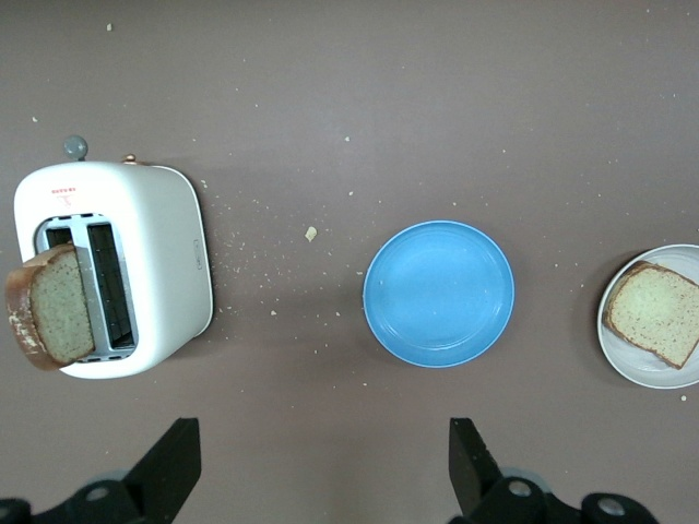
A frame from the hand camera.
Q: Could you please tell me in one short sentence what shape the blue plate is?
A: The blue plate is round.
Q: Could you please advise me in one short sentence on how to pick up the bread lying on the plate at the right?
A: Please grip it gently so that the soft slice isn't squashed or torn.
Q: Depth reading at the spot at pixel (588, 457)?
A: approximately 0.616 m
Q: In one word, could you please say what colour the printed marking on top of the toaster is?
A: Red
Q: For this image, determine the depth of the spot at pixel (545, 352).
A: approximately 0.591 m
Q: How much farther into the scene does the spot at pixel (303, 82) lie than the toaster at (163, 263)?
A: approximately 0.098 m
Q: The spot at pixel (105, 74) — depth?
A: approximately 0.540 m
